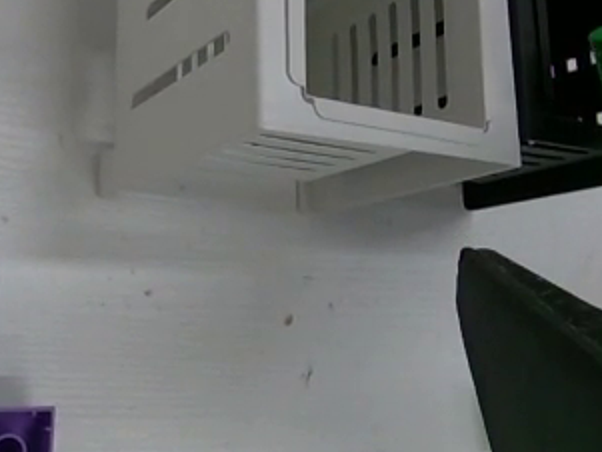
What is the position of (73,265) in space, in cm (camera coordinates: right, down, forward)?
(-9.2, 1.6, 31.3)

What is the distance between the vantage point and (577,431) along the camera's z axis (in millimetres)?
100

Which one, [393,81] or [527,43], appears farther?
[393,81]

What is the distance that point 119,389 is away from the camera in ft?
1.041

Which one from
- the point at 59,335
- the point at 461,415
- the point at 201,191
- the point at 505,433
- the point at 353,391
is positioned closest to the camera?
the point at 505,433

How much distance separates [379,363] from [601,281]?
0.594ft

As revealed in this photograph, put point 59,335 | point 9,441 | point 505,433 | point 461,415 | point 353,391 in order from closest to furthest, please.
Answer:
1. point 505,433
2. point 9,441
3. point 59,335
4. point 353,391
5. point 461,415

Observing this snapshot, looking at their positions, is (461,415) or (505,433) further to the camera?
(461,415)

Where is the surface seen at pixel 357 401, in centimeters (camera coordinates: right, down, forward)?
(2.6, 8.3, 38.2)

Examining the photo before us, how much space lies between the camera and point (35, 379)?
0.982 ft

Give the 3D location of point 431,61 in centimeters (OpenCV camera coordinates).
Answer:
(4.8, -6.2, 29.2)

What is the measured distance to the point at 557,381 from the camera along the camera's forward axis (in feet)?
0.346

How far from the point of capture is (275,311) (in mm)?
363

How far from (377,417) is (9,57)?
0.237 metres

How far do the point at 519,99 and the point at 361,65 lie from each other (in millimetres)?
73

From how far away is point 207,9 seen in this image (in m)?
0.248

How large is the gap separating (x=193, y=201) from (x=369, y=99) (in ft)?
0.294

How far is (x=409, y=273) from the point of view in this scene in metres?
0.410

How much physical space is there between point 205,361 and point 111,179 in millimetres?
89

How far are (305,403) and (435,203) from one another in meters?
0.132

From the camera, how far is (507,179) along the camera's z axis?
41.1 centimetres

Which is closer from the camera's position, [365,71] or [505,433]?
[505,433]

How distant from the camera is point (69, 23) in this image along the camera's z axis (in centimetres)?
32.4
